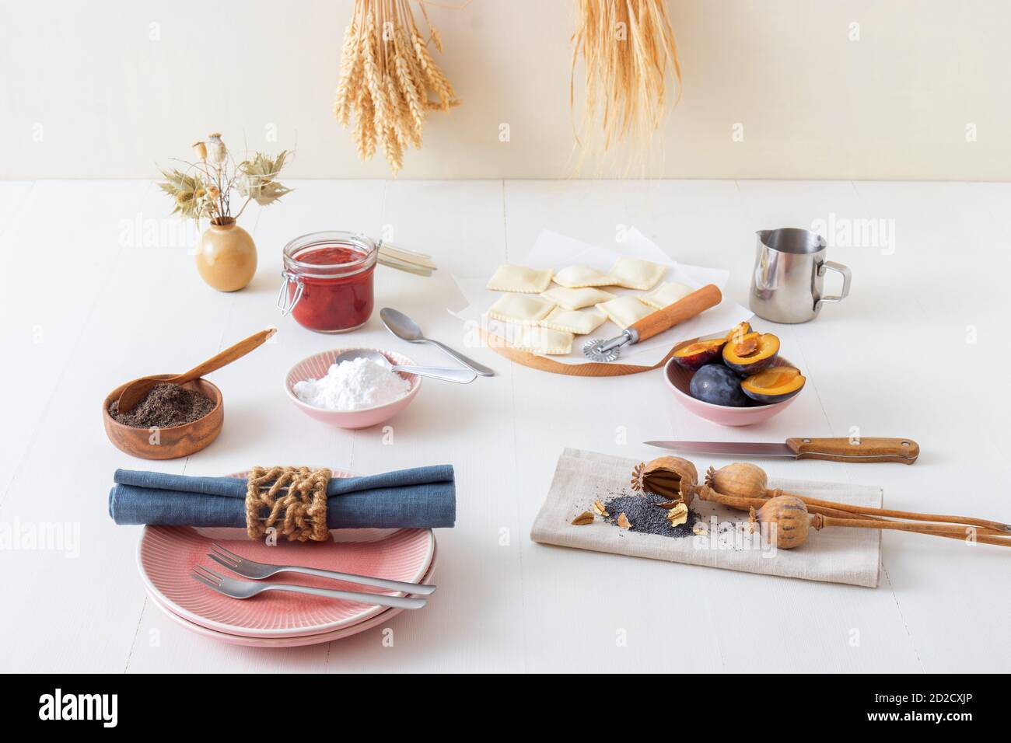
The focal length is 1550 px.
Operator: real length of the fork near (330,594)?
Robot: 15.5 cm
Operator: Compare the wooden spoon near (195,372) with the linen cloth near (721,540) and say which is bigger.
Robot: the linen cloth
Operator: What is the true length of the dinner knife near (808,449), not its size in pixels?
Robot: 21.6 cm
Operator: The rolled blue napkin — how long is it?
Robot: 23.9 cm
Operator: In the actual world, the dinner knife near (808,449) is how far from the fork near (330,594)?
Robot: 41.9 cm
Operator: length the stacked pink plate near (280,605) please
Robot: 19.3 cm
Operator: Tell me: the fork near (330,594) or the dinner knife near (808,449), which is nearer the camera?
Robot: the fork
